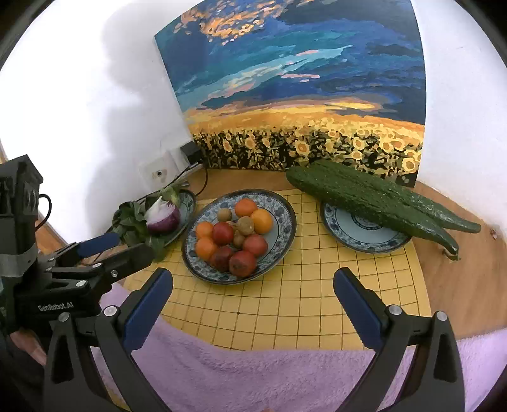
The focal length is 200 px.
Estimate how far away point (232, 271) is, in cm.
22.0
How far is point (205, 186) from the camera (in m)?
0.443
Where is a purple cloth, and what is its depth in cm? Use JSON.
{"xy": [194, 375], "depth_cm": 15.0}
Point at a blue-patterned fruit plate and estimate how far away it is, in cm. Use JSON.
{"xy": [279, 238], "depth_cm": 26.4}
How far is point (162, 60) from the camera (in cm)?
31.4
